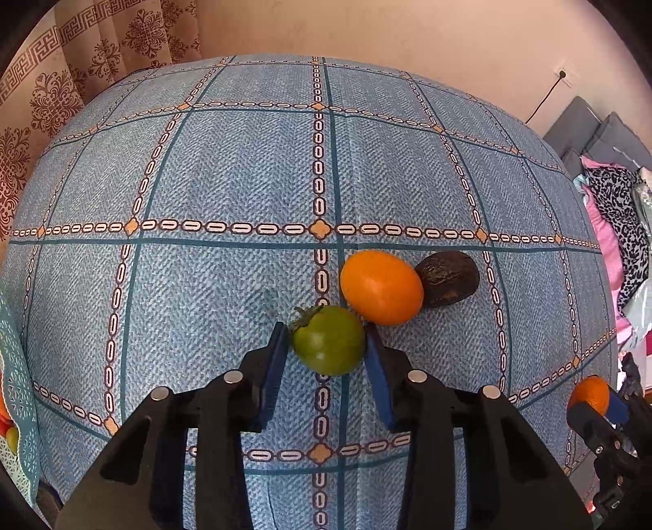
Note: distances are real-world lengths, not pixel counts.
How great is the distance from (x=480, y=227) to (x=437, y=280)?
0.09 meters

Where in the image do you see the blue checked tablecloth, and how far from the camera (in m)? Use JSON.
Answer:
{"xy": [228, 171], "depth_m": 0.155}

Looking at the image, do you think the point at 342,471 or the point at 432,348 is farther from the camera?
the point at 432,348

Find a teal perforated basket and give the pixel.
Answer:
[18,391]

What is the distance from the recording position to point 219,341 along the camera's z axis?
0.12 meters

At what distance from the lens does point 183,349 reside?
0.371 feet

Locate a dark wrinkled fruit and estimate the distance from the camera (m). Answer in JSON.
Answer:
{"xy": [448, 279], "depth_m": 0.118}

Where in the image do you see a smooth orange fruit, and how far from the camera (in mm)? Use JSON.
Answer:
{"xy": [382, 287], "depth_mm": 111}

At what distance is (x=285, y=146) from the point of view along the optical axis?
17.0 centimetres

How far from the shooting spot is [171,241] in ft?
0.43

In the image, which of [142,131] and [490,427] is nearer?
[490,427]

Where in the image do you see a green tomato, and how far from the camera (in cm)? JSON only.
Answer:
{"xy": [330, 340], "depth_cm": 10.2}

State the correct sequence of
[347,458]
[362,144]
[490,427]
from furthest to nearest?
[362,144] > [347,458] > [490,427]

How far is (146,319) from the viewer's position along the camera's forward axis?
114mm

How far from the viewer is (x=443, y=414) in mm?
59

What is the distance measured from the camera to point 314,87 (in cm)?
21.1

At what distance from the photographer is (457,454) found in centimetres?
11.2

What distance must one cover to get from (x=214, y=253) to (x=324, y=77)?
0.23 meters

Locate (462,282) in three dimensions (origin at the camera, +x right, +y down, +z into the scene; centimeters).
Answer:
(7.5, 0.8, 12.0)

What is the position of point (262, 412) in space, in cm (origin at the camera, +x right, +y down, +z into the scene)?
(-1.9, 4.6, 6.8)

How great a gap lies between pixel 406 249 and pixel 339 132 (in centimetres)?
11.0

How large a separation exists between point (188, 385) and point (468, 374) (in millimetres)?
164
